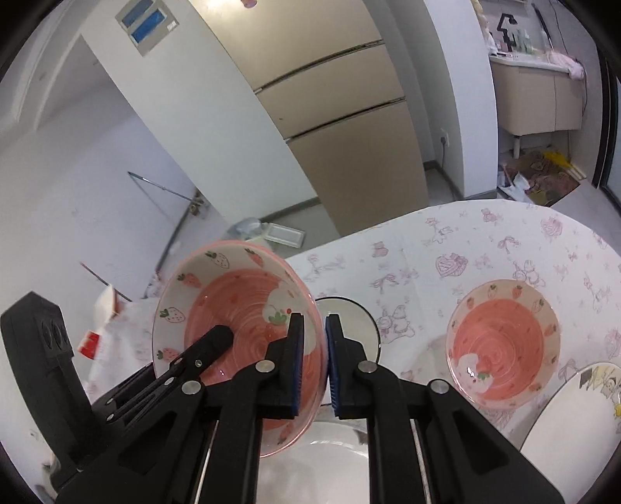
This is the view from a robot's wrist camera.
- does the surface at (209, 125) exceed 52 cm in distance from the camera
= Yes.
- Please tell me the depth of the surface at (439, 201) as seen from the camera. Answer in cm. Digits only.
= 125.5
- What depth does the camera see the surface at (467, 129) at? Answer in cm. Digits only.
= 80.3
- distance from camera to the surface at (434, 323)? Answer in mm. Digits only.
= 239
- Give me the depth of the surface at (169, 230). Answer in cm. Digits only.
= 254.4
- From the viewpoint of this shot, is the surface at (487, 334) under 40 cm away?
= Yes.
